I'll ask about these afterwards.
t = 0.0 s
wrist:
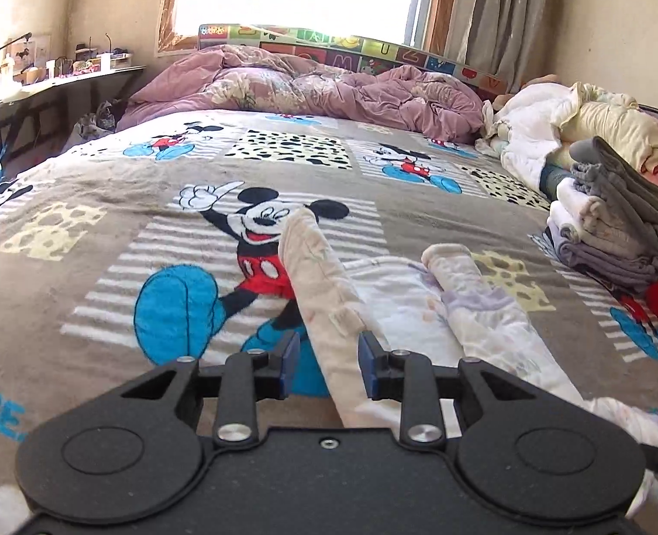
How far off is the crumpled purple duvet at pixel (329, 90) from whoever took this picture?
1225 millimeters, roughly.
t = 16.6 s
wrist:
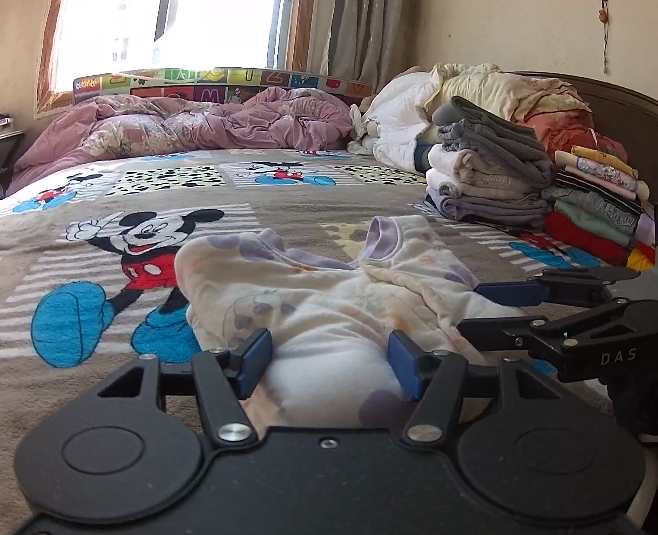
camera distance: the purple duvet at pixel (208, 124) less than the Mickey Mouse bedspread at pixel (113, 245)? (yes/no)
no
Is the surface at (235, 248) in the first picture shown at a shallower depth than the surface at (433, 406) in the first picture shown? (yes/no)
no
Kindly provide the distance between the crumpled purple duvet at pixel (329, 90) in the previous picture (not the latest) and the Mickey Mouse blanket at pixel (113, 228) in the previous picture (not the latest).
Roughly 1166 millimeters in a straight line.
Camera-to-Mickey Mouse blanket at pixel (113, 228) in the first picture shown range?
Approximately 338 millimeters.
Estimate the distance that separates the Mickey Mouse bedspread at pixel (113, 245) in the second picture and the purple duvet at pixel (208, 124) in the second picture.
They're about 1109 millimeters apart.
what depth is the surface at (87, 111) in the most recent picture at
Looks like 1033 millimeters.
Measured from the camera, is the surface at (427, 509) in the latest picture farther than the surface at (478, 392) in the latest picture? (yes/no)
no
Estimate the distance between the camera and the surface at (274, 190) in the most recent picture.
Depth: 619 millimeters.
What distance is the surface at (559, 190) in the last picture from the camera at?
Roughly 527 millimeters.
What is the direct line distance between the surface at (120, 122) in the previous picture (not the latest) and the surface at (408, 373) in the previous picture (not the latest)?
Best guess: 1660 millimeters.
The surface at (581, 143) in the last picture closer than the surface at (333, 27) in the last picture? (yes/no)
yes
